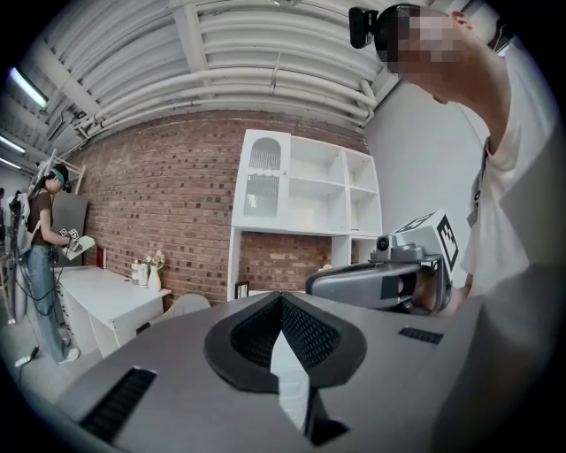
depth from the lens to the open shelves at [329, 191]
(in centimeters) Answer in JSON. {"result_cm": 90.1}
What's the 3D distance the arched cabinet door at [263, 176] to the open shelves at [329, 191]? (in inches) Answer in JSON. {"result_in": 18.9}
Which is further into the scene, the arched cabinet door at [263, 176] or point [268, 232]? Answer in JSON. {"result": "point [268, 232]"}
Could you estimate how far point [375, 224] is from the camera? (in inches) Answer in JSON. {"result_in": 33.2}
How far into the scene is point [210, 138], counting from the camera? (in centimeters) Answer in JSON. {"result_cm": 103.2}
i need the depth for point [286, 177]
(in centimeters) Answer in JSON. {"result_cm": 73.3}
